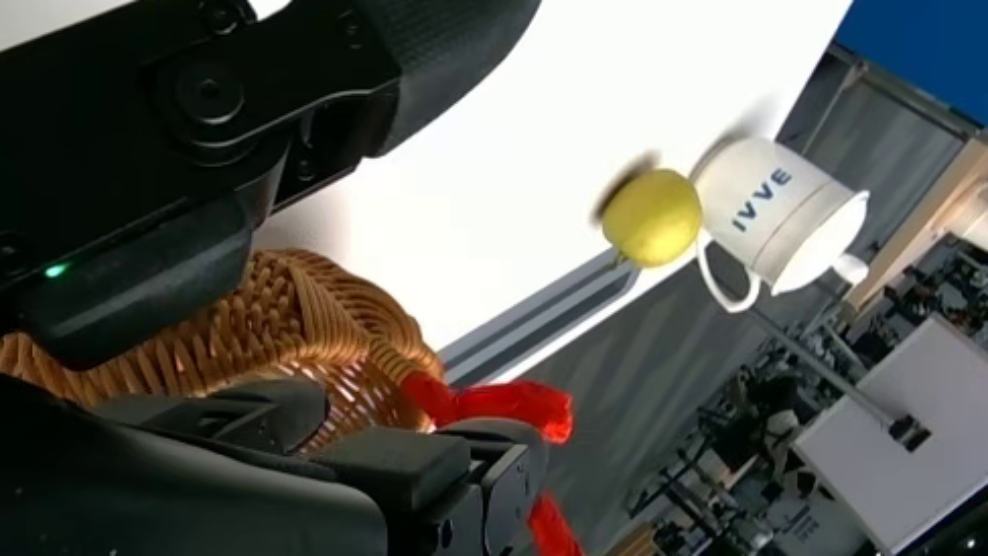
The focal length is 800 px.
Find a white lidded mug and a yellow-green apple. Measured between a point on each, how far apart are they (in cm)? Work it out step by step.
White lidded mug: at (771, 222), depth: about 55.5 cm
Yellow-green apple: at (654, 214), depth: about 51.4 cm
Gap across the image: about 9.6 cm
Depth gap = 55.5 - 51.4 = 4.1 cm
Total distance = sqrt(gap across the image^2 + depth gap^2) = sqrt(9.6^2 + 4.1^2) = 10.4 cm
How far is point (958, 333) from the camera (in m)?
1.360
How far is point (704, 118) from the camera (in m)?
0.534
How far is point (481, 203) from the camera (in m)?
0.431
